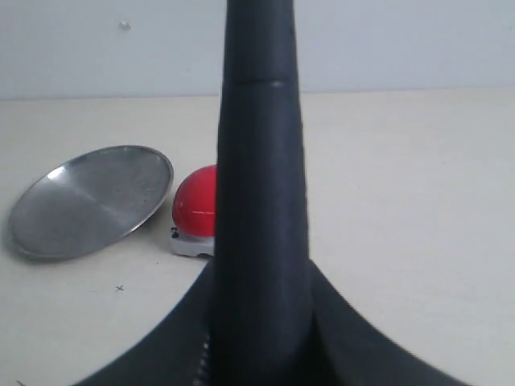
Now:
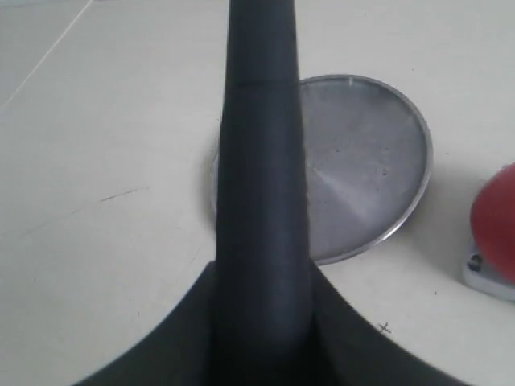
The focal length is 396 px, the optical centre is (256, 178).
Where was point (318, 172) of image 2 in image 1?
[100, 205]
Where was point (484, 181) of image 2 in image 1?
hidden
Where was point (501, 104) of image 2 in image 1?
hidden
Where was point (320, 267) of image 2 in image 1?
[84, 258]
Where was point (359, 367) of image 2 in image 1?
on the gripper
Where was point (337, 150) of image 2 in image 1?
[117, 191]
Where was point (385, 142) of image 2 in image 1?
[149, 183]
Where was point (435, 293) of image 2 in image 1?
[157, 263]
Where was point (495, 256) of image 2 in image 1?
[178, 223]
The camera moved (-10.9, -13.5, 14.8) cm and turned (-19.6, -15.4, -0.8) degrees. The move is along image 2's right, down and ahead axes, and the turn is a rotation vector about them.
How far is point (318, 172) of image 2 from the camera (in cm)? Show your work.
In image 1: (100, 205)
Lens distortion: small
Without the rotation = (100, 205) rotated by (19.6, 15.4, 0.8) degrees = (212, 67)
Shift in x = 212 − 318 = -106 px
Pixels from centre = 212 − 256 = -44 px
Depth = (focal length × move right − pixels from centre × move ahead) / shift = (396 × (-10.9) − (-44) × 14.8) / (-106) = (-4316.4 − (-651.2)) / (-106) = -3665.2 / (-106) = 34.6 cm
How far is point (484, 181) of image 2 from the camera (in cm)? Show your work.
In image 1: hidden, so can't triangulate
Depth ≈ 29.9 cm
